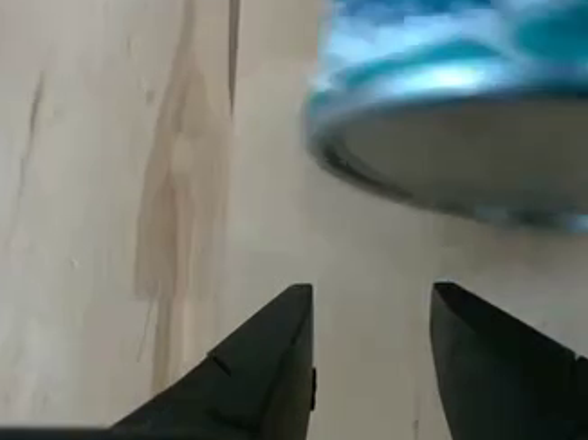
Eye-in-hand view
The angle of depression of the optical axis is 75°.
